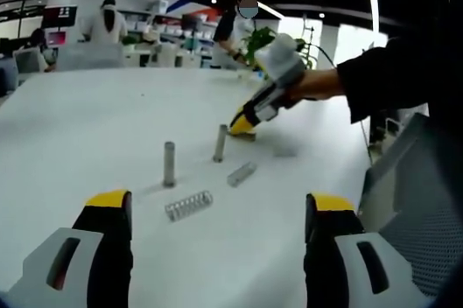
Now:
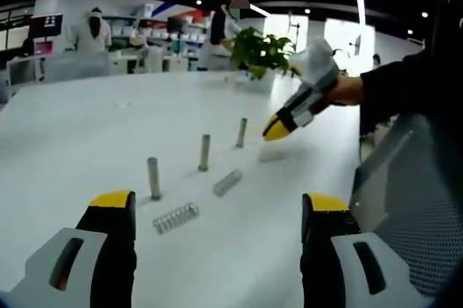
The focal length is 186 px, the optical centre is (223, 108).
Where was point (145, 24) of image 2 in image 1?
[160, 20]
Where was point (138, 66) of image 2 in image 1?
[151, 61]
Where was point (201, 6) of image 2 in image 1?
[216, 5]
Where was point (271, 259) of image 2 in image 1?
[285, 252]
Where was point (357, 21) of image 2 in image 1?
[371, 28]
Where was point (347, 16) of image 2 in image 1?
[361, 22]
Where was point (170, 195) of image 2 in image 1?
[183, 183]
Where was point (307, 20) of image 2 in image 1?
[321, 24]
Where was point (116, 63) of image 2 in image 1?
[129, 56]
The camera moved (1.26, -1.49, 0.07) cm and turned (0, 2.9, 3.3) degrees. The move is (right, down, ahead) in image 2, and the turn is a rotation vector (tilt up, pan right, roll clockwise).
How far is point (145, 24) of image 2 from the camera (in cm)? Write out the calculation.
Same point in image 1: (160, 20)
Lens distortion: too large to triangulate
Depth by eye ~ 415.0 cm
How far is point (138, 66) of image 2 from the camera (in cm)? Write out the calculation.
Same point in image 1: (151, 61)
Lens distortion: too large to triangulate
Depth by eye ~ 270.2 cm
